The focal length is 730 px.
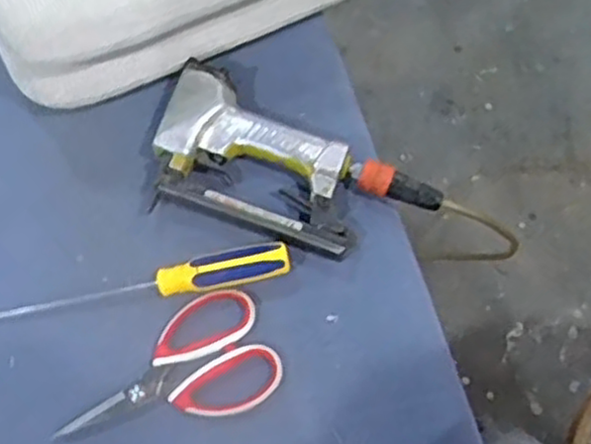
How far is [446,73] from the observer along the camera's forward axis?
1476 millimetres

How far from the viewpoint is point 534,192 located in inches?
56.54

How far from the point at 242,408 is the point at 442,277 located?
2.700 feet

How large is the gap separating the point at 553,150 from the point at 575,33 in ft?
0.82

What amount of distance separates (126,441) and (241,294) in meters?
0.15

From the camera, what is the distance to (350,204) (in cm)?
65.6

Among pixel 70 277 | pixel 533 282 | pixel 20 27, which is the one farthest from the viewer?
pixel 533 282

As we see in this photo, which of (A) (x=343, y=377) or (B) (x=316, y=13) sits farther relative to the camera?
(B) (x=316, y=13)

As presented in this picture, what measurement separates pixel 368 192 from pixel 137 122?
22.4 cm

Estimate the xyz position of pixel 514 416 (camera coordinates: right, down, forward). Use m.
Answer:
(0.388, 0.345, 1.299)

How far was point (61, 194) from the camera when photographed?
0.66 meters

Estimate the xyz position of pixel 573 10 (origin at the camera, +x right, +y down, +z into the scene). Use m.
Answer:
(0.566, -0.431, 1.495)

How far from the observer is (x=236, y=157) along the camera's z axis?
26.12 inches

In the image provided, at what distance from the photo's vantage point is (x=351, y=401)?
0.60m

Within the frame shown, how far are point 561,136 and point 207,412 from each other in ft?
3.61

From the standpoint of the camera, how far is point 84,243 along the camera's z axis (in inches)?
25.44

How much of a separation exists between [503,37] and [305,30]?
36.63 inches

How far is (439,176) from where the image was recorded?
1446mm

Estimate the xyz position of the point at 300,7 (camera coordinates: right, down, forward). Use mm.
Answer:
(4, -195, 660)

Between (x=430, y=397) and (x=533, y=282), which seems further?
(x=533, y=282)

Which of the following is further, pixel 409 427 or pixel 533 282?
pixel 533 282

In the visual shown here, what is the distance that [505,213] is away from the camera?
1.44 metres

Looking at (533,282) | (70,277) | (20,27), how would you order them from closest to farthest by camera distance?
1. (20,27)
2. (70,277)
3. (533,282)
